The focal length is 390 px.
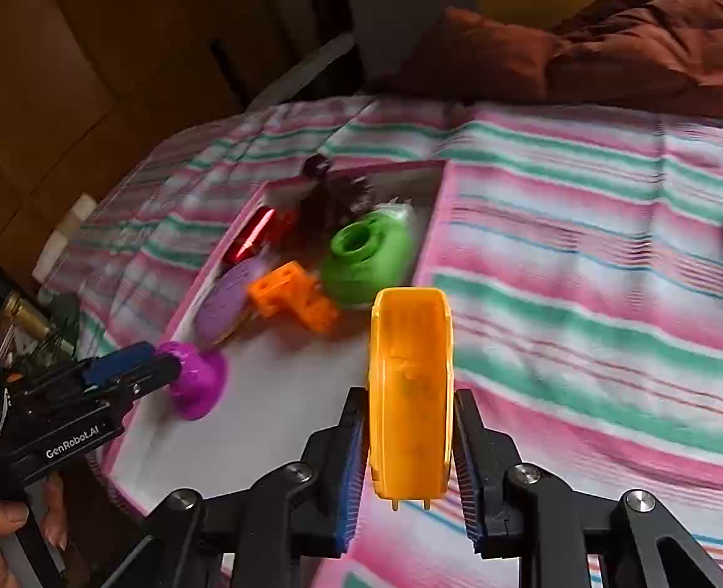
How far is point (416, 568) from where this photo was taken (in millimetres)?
142

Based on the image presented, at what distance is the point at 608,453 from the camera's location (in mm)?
144

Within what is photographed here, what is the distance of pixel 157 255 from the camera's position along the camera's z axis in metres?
0.435

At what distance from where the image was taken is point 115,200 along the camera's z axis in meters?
0.738

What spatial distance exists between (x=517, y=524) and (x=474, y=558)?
0.336 feet

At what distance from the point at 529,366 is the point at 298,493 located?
0.154 m

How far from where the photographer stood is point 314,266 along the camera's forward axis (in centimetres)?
29.3

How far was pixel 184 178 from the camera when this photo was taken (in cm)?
56.3

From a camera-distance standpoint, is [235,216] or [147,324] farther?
[235,216]

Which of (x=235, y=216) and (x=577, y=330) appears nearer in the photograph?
(x=577, y=330)

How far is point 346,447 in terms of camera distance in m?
0.089

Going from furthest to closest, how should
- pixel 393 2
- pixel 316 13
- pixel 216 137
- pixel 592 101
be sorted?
1. pixel 316 13
2. pixel 393 2
3. pixel 216 137
4. pixel 592 101

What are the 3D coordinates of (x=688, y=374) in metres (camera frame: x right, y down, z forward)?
(0.172, 0.044, 0.148)

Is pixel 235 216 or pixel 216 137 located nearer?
pixel 235 216

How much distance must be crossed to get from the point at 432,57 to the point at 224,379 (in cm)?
37.5

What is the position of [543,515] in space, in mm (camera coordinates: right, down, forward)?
(34, 43, 59)

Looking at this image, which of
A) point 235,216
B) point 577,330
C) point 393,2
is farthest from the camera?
point 393,2

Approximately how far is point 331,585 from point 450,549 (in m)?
0.057

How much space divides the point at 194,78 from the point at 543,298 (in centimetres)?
127.8

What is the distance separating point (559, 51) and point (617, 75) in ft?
0.232

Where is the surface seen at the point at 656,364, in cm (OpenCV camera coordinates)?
(15.6, 3.8, 16.0)

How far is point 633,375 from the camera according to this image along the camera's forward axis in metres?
0.162

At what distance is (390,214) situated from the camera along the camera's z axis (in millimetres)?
248
